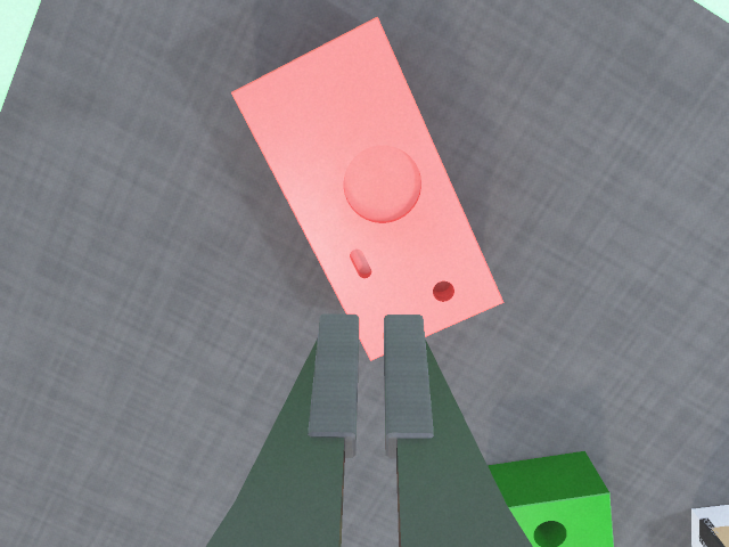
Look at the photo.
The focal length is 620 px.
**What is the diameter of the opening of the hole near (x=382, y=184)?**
Around 2.9 cm

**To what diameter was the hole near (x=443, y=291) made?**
Around 0.8 cm

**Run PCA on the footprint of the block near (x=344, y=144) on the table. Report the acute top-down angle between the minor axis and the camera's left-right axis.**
Around 27 degrees

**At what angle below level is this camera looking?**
Around 73 degrees

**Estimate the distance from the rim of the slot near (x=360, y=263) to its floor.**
Around 0.6 cm

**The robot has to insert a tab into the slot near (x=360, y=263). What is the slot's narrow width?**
Around 0.5 cm

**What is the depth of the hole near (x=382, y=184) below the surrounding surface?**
Around 0.4 cm

